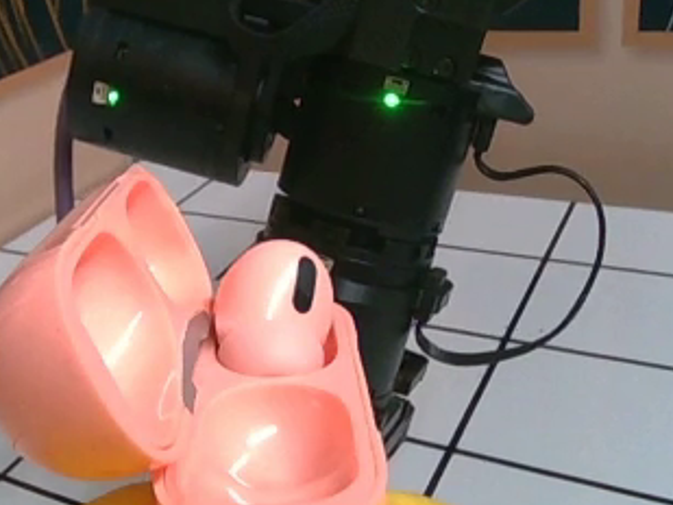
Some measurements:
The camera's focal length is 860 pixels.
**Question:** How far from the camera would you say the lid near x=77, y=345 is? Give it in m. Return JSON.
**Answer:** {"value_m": 0.070}

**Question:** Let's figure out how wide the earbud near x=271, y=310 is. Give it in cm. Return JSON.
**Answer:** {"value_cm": 1.3}

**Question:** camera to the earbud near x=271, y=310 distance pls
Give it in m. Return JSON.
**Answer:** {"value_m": 0.088}

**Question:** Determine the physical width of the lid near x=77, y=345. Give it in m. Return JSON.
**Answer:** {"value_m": 0.021}

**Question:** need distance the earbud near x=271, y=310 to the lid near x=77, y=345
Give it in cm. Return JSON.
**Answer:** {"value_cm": 2.4}

